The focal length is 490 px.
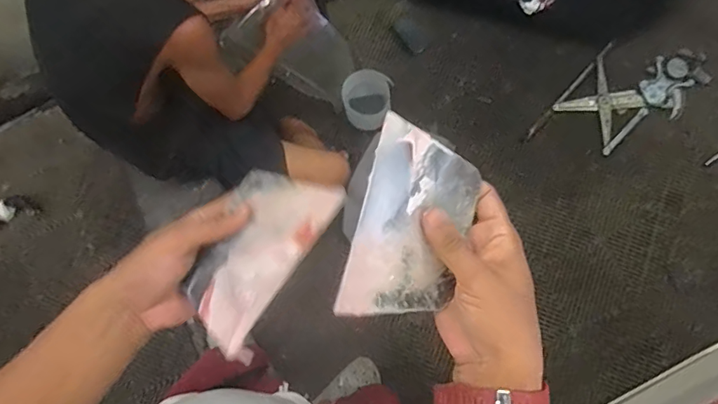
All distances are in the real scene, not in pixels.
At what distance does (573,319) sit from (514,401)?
1.18 metres

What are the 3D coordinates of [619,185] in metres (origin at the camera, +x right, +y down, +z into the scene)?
(0.790, -0.051, 1.497)

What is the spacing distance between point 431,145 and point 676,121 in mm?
1521

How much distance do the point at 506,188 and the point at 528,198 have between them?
0.08m

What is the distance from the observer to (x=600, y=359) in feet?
4.35

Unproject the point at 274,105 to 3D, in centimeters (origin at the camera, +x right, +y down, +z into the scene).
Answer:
(-25.4, -28.8, 147.7)

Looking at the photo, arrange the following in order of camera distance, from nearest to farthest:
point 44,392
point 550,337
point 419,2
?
point 44,392
point 550,337
point 419,2

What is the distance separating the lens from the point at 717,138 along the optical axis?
1.54 metres

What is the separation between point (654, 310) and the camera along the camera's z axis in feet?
4.56

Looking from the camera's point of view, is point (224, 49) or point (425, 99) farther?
point (425, 99)

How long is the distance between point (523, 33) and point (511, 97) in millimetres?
204

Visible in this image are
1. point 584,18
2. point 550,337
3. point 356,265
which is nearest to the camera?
point 356,265

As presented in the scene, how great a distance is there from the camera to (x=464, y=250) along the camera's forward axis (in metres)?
0.35

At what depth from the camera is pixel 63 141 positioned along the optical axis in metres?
1.58

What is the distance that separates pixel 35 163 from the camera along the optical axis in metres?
1.57

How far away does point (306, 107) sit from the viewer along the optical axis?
4.925ft

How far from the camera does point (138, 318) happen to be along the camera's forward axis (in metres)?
0.40

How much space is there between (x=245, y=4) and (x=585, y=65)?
1056 millimetres

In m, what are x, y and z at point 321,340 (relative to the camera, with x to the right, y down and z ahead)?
(-0.109, 0.401, 1.422)

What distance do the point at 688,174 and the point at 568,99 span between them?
41.9 centimetres

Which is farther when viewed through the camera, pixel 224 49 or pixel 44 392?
pixel 224 49

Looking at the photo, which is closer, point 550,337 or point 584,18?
point 550,337

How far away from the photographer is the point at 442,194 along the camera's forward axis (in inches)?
14.93
